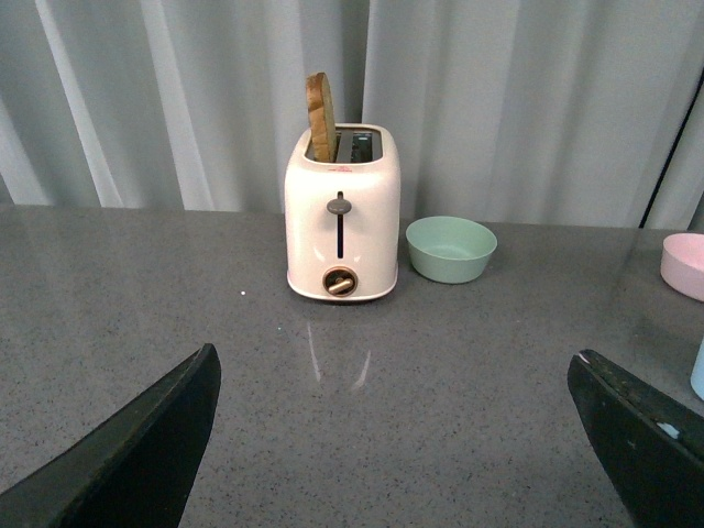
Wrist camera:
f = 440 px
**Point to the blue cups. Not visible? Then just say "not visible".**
(699,371)

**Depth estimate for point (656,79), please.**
Roughly 60.7 centimetres

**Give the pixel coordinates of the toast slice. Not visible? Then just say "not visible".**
(320,117)

